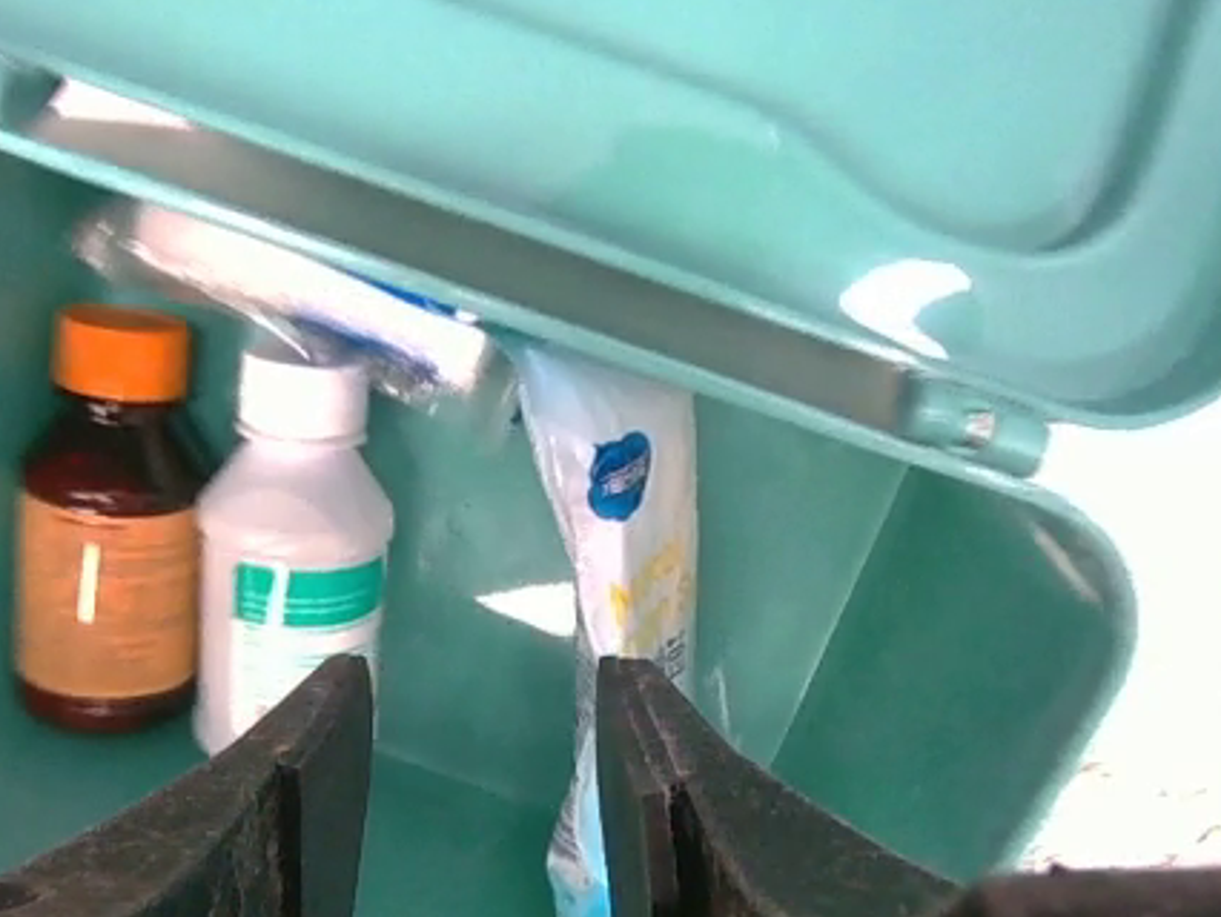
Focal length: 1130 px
Claim one: the brown bottle seen at 107,548 is bigger than the lid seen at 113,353. Claim two: the lid is bigger than the brown bottle seen at 107,548. Which claim is false, claim one or claim two?
(A) claim two
(B) claim one
Answer:
A
If the hand sits mid-frame, which side of it, left or right, has less room to spare because of the brown bottle seen at 107,548?
(A) right
(B) left
Answer:
B
Compared with the lid, is the brown bottle seen at 107,548 the object that calls for a wider grip from the robot hand?
(A) no
(B) yes
Answer:
B
To find the brown bottle seen at 107,548 in a copy of this photo rotated 180 degrees, should you look on the right or left?
(A) left
(B) right
Answer:
B
